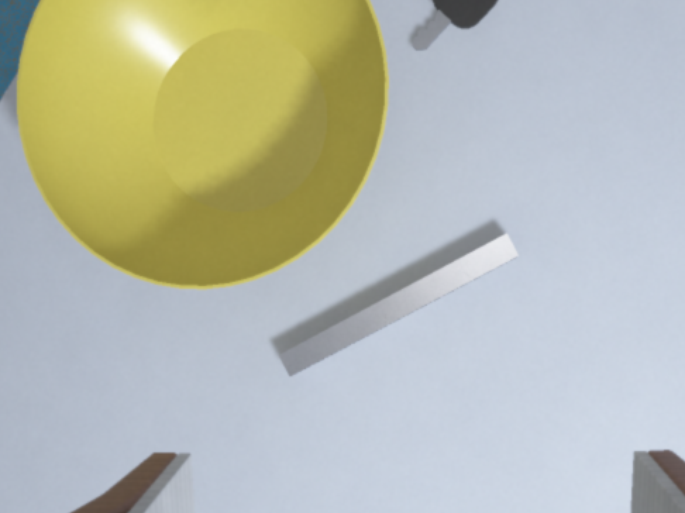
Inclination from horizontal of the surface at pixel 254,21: 41°
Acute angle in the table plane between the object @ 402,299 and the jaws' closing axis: 27°
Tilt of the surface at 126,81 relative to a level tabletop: 44°
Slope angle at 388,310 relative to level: 0°
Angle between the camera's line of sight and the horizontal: 76°
